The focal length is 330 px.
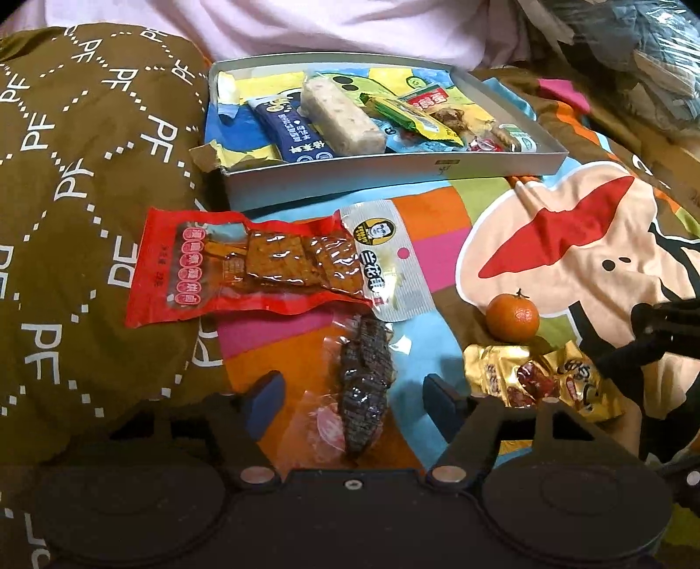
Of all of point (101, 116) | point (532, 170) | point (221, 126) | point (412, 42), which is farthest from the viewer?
point (412, 42)

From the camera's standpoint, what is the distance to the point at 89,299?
0.406 feet

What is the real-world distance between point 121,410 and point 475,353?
177 mm

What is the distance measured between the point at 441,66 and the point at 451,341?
16.88 inches

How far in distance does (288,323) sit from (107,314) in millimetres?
97

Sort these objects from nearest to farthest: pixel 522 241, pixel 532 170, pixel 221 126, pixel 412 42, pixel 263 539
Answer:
pixel 263 539 < pixel 221 126 < pixel 522 241 < pixel 532 170 < pixel 412 42

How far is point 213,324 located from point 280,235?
0.063m

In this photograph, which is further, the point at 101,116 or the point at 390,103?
the point at 390,103

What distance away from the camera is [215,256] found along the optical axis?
6.60 inches

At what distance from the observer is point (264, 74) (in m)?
0.318

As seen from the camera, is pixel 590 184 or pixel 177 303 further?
pixel 590 184

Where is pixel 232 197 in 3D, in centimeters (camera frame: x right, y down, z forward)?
(-7.9, -6.8, 19.4)

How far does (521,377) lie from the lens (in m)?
0.159

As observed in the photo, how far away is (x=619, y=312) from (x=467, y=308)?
146 millimetres

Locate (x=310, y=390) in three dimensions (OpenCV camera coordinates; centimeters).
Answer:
(-2.1, 4.3, 15.6)

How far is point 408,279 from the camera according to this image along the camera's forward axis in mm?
189

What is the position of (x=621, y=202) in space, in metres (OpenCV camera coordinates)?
(0.294, -0.109, 0.256)

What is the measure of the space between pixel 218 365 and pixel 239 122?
0.754 ft

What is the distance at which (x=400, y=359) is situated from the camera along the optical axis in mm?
178

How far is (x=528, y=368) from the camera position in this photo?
16.1 centimetres

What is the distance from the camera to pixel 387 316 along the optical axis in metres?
0.182

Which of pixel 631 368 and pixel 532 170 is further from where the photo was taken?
pixel 532 170

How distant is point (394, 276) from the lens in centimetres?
18.9
